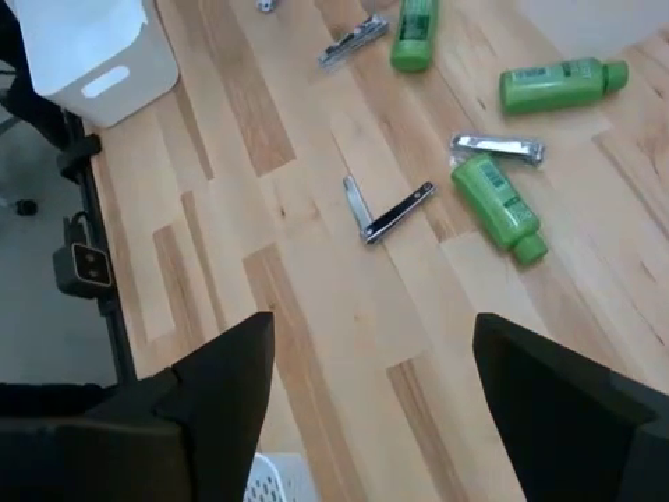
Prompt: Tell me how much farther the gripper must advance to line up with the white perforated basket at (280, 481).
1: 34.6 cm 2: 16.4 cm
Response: 2

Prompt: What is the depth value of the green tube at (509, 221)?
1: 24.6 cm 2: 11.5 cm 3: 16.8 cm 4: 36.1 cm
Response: 4

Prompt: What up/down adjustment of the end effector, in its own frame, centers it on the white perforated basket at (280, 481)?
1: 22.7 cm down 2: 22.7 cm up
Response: 1

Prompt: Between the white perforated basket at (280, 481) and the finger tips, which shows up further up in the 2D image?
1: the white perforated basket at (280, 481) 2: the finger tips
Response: 2

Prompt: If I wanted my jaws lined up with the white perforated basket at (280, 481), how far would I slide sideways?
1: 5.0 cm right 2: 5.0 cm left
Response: 2

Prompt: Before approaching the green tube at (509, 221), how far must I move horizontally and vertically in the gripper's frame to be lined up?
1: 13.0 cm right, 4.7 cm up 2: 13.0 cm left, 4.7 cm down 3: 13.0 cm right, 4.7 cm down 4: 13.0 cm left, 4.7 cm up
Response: 3

